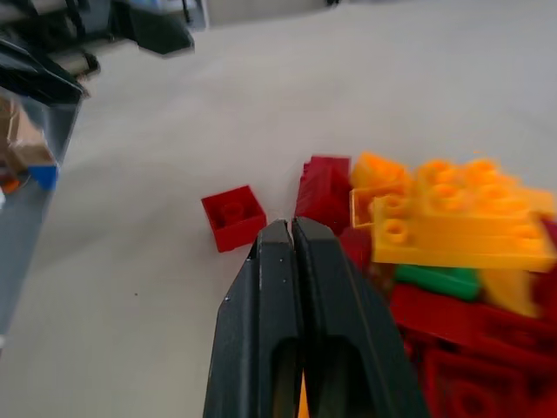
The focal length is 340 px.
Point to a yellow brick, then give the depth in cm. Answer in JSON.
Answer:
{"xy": [461, 228], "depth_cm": 12.4}

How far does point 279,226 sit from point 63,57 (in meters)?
0.189

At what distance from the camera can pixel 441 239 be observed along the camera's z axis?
12.5 centimetres

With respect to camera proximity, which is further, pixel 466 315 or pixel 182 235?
pixel 182 235

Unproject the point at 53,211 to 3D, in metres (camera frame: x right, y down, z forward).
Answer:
(-0.152, 0.002, 0.234)

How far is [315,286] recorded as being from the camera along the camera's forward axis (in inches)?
2.58

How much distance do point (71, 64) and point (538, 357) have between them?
26.5 centimetres

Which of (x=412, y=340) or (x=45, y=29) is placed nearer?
(x=412, y=340)

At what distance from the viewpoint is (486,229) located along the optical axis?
12.4cm

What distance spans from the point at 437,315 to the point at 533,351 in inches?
1.31

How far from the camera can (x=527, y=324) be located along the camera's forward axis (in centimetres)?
12.0

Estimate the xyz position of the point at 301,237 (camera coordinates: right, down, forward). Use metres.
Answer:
(0.006, 0.007, 0.080)

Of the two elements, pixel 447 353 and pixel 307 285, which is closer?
pixel 307 285

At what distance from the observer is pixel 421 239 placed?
0.128 meters

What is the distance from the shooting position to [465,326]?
0.121m

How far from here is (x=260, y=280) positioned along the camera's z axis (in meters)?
0.066

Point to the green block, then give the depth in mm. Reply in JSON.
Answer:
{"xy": [440, 281], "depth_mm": 129}

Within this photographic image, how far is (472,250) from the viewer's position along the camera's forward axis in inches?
4.85
